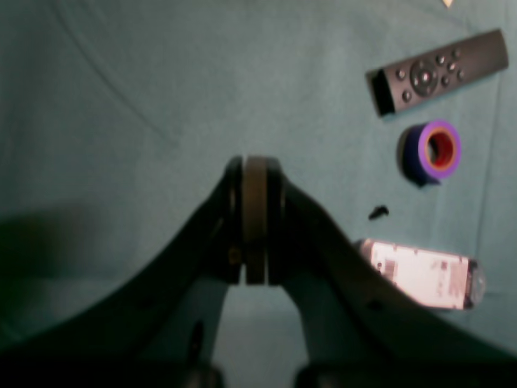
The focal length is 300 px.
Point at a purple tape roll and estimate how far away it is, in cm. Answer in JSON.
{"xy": [429, 168], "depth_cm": 24.9}
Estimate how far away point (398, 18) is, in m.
0.252
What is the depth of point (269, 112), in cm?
21.3
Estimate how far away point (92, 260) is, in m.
0.174
